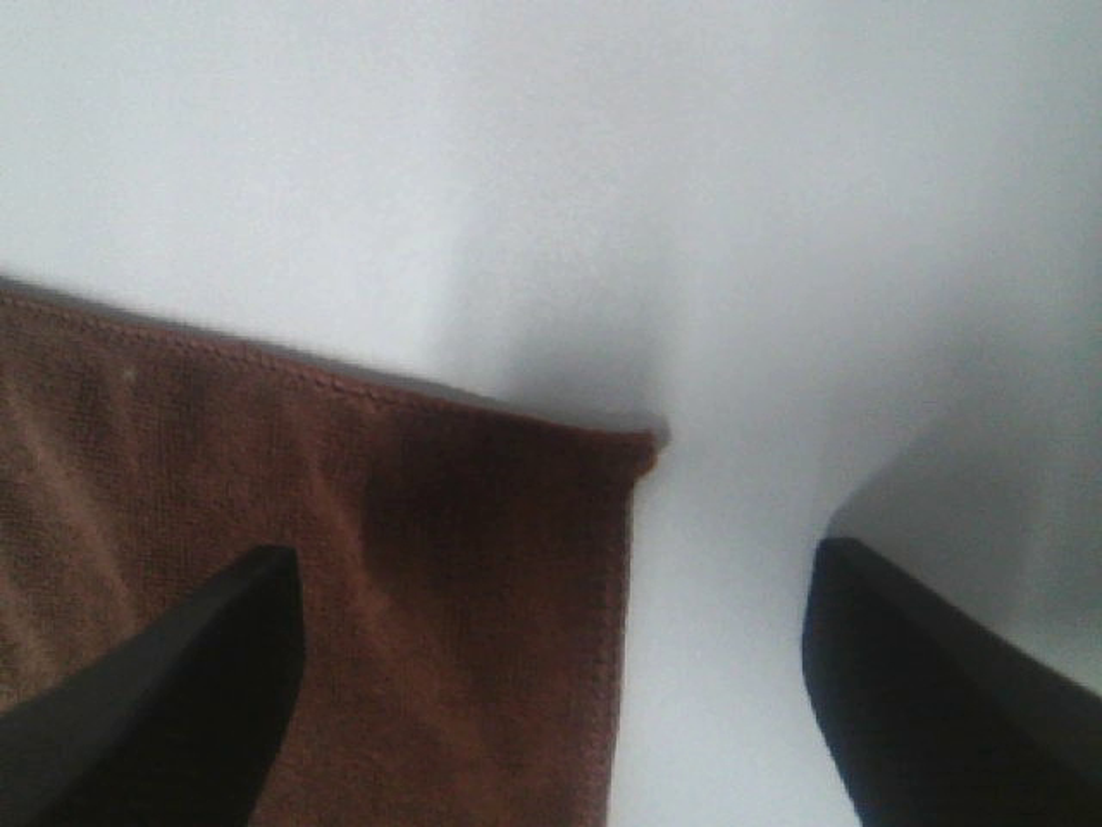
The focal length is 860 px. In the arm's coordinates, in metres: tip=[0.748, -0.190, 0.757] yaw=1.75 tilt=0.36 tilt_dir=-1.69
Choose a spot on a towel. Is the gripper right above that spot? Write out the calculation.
Towel: at (345, 569)
Spot straight below the gripper: (570, 580)
Offset right in the picture ≈ -0.037 m
Offset up in the picture ≈ -0.004 m
Picture right, in the arm's axes = (cos(yaw), sin(yaw)) = (cos(1.75), sin(1.75)) = (-0.178, 0.984)
Picture up, in the arm's axes = (-sin(yaw), cos(yaw)) = (-0.984, -0.178)
Move = offset right × picture right + offset up × picture up = -0.037 × (-0.178, 0.984) + (-0.004) × (-0.984, -0.178) = (0.011, -0.036) m
Target = tip + move = (0.748, -0.190) + (0.011, -0.036) = (0.759, -0.226) m
Length of the move = √(0.011² + (-0.036)²) = 0.038 m
Lined up (within 0.02 m)? 0.038 ≥ 0.02, so no
